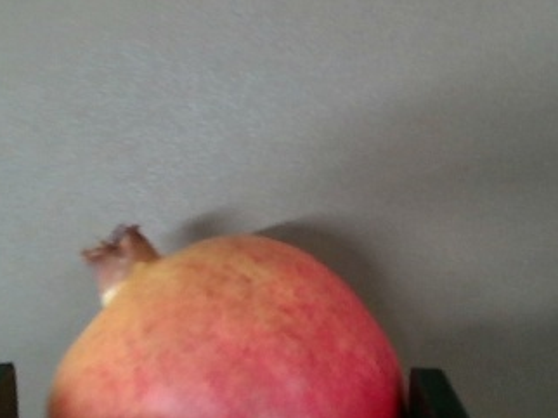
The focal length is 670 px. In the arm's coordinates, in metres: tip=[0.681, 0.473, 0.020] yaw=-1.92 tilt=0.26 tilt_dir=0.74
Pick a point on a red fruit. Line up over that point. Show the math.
Red fruit: at (222, 398)
Where the gripper would land: (218, 384)
Gap right in the image ≈ 0.014 m
Gap up in the image ≈ 0.012 m, ignoring height (the point only appears below the landing spot because of the viewpoint)
Image right, in the arm's axes = (cos(yaw), sin(yaw)) = (cos(-1.92), sin(-1.92)) = (-0.342, -0.940)
Image up, in the arm's axes = (-sin(yaw), cos(yaw)) = (0.940, -0.342)
Move = gap right * image right + gap up * image up = 0.014 * (-0.342, -0.940) + 0.012 * (0.940, -0.342) = (0.006, -0.017) m
Goal = tip + move = (0.681, 0.473) + (0.006, -0.017) = (0.687, 0.456) m
Distance to move = sqrt(0.006^2 + (-0.017)^2) = 0.018 m
Lined up before the move (within 0.02 m)? 0.018 < 0.02, so yes
